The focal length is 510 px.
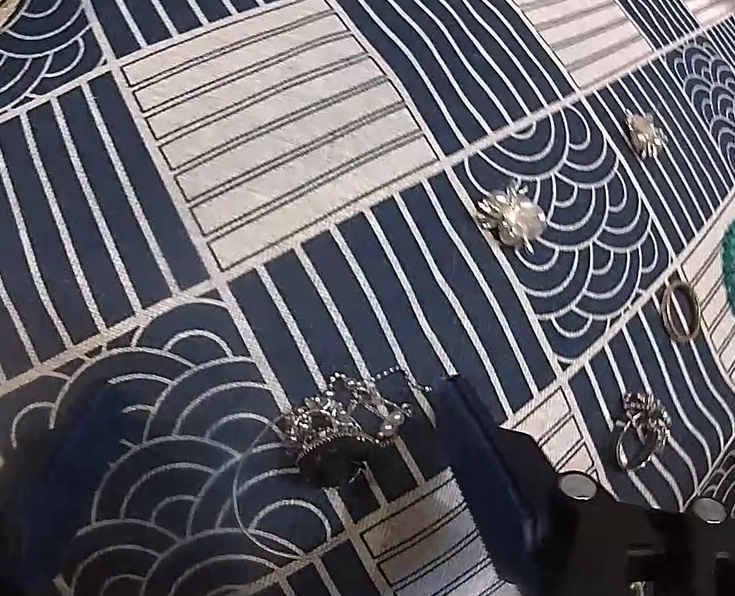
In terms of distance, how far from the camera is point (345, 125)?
142 millimetres

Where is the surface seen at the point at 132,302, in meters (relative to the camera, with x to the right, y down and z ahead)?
(-0.058, 0.002, 0.117)

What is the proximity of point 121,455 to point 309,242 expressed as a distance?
2.88 inches

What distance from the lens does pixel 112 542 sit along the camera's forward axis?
0.105m

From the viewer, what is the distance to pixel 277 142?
13.6 cm

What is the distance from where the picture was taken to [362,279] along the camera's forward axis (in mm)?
135

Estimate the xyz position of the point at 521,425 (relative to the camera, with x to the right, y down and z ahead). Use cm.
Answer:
(4.5, 3.7, 14.1)

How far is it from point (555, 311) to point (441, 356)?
4.2 cm

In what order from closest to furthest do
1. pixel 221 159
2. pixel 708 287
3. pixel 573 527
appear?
pixel 573 527, pixel 221 159, pixel 708 287

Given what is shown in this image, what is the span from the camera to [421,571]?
0.411 feet

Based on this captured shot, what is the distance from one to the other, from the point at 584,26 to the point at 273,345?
18.7cm

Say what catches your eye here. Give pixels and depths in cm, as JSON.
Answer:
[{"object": "navy-and-white patterned cloth", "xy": [275, 132], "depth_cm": 13.6}, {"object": "dark stone", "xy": [336, 463], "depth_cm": 12.0}]

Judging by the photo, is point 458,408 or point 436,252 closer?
point 458,408

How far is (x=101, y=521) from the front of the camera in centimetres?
10.6

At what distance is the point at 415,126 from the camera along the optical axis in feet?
0.489

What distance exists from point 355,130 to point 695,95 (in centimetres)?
18.8

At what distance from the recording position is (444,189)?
14.8cm

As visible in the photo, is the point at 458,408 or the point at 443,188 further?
the point at 443,188
